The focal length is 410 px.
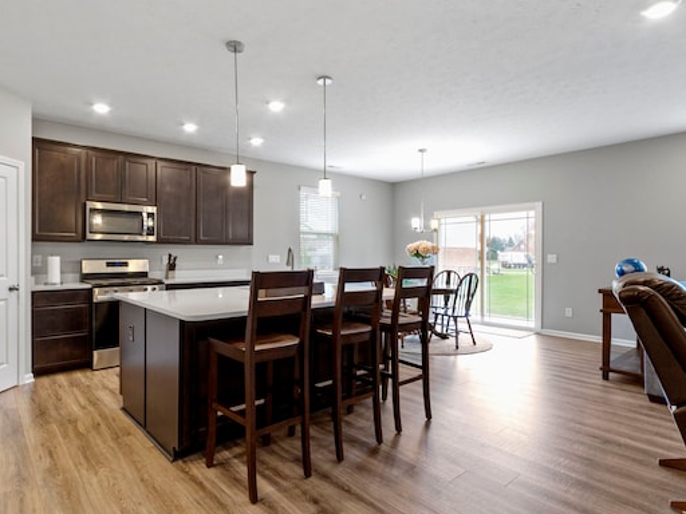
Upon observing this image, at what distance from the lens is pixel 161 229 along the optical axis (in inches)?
192

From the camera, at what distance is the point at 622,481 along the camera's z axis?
2.29 m

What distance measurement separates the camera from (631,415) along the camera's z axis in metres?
3.21

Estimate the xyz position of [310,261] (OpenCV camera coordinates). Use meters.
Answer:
(-0.58, 0.08, 6.94)

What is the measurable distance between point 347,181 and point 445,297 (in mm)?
3144

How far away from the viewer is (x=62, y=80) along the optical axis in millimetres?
3292

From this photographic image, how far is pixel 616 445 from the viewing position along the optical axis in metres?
2.71

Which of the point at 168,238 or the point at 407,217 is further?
the point at 407,217

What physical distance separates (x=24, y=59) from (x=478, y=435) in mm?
4271

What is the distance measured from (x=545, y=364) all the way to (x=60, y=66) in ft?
17.7

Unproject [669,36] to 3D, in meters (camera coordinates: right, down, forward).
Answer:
(2.17, -1.48, 2.87)

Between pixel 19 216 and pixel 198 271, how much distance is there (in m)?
2.27

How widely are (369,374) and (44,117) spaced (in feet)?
14.0

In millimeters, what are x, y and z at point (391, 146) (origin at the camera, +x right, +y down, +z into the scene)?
(654, -1513, 5609)

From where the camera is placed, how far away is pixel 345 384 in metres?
3.15

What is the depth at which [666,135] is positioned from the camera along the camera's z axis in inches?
209

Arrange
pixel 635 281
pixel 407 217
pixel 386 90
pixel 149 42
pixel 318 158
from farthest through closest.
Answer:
pixel 407 217, pixel 318 158, pixel 386 90, pixel 149 42, pixel 635 281

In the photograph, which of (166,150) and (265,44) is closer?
(265,44)

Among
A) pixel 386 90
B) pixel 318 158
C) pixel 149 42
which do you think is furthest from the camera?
pixel 318 158

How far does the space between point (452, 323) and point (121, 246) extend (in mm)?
5188

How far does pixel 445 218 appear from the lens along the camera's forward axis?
298 inches

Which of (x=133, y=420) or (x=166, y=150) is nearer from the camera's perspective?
(x=133, y=420)

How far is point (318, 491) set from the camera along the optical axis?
208 cm
